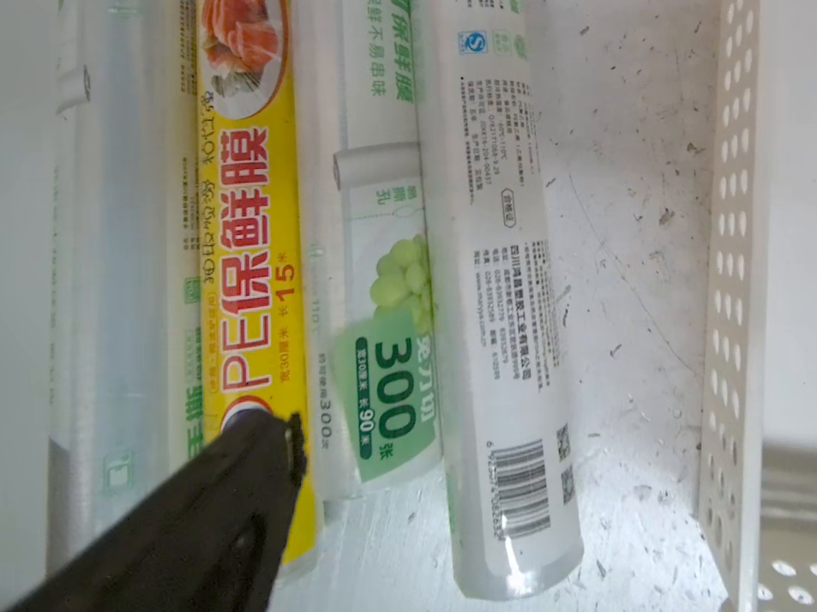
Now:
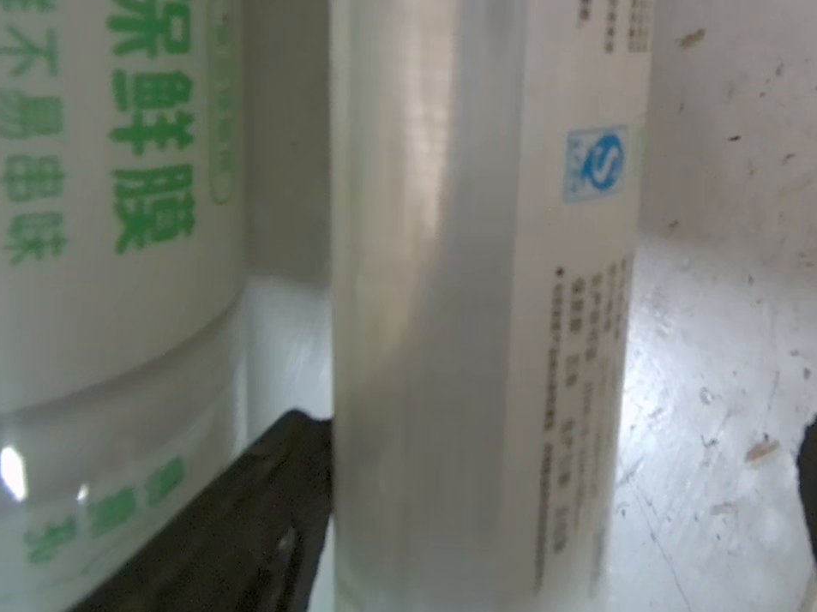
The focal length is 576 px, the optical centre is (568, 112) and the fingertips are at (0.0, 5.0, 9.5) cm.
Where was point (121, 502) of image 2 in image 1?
[400, 192]
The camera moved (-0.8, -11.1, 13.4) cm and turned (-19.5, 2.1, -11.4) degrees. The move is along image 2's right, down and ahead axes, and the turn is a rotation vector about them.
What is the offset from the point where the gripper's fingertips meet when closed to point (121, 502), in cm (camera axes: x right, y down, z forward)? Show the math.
Same point in image 1: (400, 192)
Lens distortion: small
Corrected for the turn = (400, 192) rotated by (19.5, -2.1, 11.4) degrees = (380, -44)
Shift in y = -44 - 502 = -546 px
Pixels from centre = -44 - 112 = -156 px
Depth = (focal length * move down - pixels from centre * move ahead) / shift = (576 * (-11.1) - (-156) * 13.4) / (-546) = (-6393.6 - (-2090.4)) / (-546) = -4303.2 / (-546) = 7.9 cm
Right of the camera ≈ -6.1 cm
Down from the camera ≈ 5.0 cm
From the fingertips = (right, down, depth) - fingertips = (-6.1, 5.0, 7.9) - (0.0, 5.0, 9.5) = (-6.1, 0.0, -1.6) cm
Between the fingers? no
